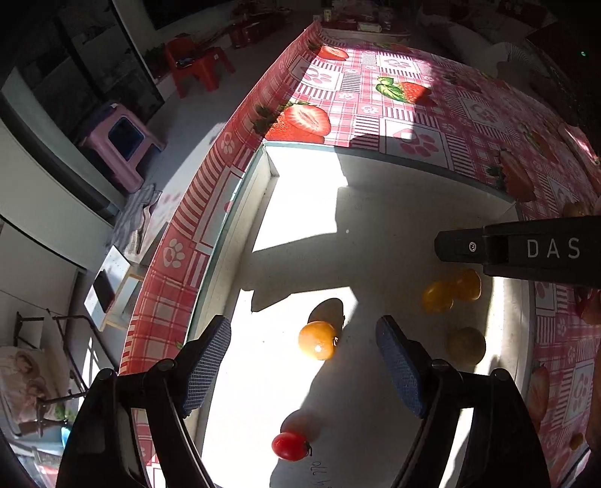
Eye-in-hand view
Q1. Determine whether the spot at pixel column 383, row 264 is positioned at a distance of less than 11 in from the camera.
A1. yep

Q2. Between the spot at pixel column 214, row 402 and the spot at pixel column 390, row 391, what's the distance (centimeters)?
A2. Somewhere around 11.1 cm.

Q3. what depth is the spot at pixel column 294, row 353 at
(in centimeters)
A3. Approximately 13.0 cm.

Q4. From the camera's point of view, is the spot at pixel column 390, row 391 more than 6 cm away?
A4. yep

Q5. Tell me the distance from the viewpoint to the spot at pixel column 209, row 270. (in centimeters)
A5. It's 12.3 cm away.

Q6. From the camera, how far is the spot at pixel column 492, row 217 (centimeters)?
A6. 14.5 cm.

